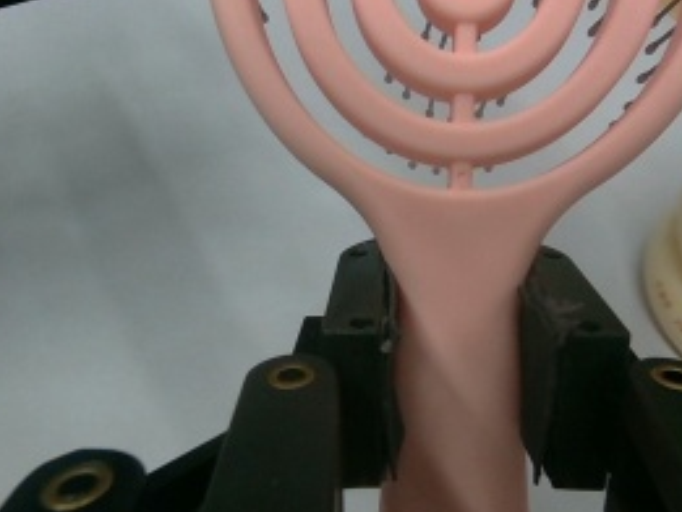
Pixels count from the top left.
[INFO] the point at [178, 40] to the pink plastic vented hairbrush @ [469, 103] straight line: 31.9 cm
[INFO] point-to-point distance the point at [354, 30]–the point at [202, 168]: 13.4 cm
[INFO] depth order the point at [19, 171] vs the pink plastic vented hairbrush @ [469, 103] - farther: The point at [19, 171]
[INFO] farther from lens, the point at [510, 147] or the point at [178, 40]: The point at [178, 40]
